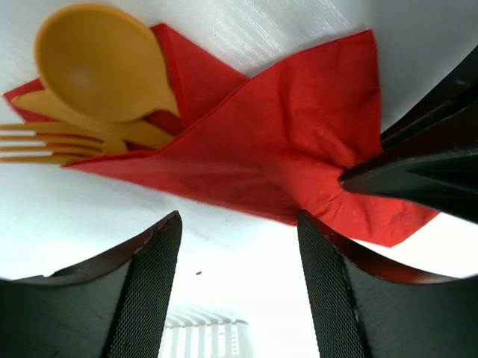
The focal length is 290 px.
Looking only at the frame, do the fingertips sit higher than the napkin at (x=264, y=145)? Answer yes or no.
No.
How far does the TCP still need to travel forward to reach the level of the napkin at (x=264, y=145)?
About 1.6 cm.
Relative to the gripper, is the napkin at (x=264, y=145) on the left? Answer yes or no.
No.
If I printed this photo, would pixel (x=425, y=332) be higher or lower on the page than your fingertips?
Lower.
